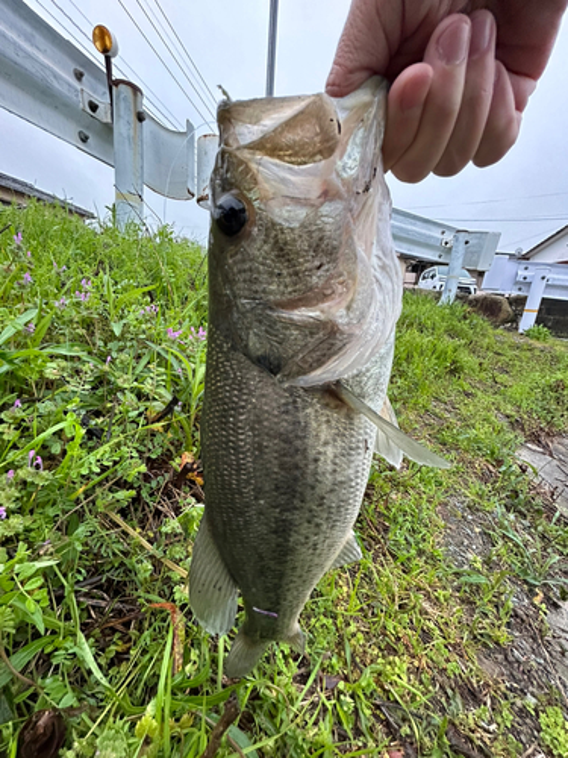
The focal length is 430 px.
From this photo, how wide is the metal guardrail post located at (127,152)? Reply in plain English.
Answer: The breadth of the metal guardrail post located at (127,152) is about 0.12 m.
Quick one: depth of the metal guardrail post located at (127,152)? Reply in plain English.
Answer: The camera sees the metal guardrail post located at (127,152) at a depth of 1.76 m.
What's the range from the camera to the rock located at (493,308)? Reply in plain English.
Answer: Seen from the camera, the rock located at (493,308) lies at a depth of 4.65 m.
